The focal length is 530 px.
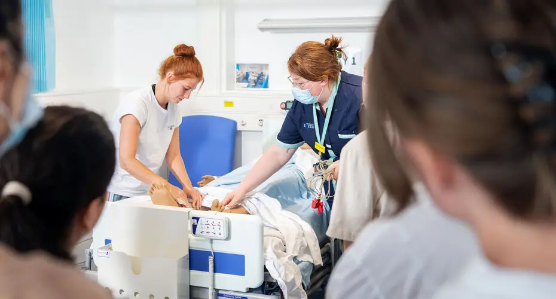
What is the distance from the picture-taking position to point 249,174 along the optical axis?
117 inches

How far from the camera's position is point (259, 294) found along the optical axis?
2.24 metres

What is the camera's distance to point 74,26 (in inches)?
182

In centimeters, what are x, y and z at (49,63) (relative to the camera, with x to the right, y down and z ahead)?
(-180, -67, 415)

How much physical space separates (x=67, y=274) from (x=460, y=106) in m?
0.50

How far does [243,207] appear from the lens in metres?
2.84

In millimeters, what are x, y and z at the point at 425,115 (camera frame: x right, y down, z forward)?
(159, -36, 568)

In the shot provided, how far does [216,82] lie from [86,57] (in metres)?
1.20

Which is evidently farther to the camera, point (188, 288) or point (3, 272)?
point (188, 288)

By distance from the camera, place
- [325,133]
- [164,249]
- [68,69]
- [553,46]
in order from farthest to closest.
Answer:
[68,69] > [325,133] > [164,249] > [553,46]

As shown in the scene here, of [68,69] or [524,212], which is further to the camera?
[68,69]

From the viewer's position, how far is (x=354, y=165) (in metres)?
1.73

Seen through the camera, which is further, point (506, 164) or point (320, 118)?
point (320, 118)

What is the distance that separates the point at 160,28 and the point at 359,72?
6.44 feet

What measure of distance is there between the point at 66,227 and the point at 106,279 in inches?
50.0

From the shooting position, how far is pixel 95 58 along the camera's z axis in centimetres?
491

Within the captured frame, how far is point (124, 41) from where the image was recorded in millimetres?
5184

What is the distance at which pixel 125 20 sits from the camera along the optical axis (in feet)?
16.9

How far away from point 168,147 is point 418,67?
296 cm

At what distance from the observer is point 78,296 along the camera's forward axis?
0.64 m

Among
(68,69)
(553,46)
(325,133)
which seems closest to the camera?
(553,46)

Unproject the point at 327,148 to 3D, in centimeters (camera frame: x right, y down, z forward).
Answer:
(27, 0, 284)

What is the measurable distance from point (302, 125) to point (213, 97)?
6.75 ft
